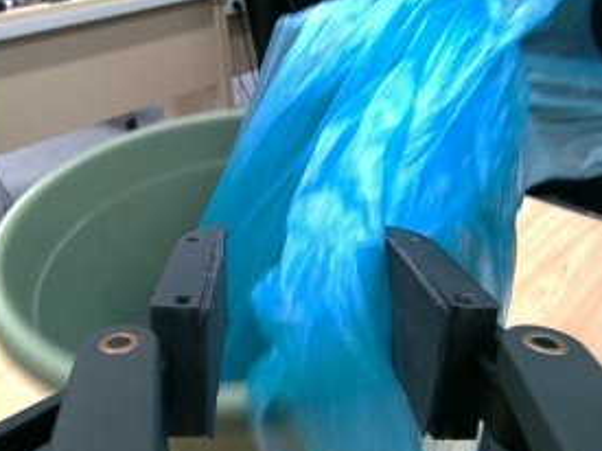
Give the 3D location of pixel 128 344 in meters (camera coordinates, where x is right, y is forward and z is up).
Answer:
(-0.027, 0.071, -0.018)

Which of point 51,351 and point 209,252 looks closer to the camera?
point 209,252

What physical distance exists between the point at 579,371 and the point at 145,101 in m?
1.964

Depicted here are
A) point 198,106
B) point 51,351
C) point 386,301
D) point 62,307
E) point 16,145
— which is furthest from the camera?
point 198,106

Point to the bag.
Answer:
(366,141)

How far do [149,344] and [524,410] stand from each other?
0.053m

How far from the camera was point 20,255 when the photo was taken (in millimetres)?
194

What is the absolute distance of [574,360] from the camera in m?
0.071

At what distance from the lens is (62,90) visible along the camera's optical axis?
158.6 cm

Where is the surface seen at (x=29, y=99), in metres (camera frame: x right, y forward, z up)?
(-0.904, 1.515, 0.420)

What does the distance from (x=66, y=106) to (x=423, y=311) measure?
1809mm

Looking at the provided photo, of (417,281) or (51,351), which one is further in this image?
(51,351)

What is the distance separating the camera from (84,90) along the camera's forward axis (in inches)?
64.83

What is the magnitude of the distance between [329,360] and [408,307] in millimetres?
24

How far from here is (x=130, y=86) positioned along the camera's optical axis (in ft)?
5.813

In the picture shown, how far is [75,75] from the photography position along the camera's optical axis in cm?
160.1

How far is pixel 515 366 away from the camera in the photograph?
6.9cm

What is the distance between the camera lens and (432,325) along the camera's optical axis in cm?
8.1
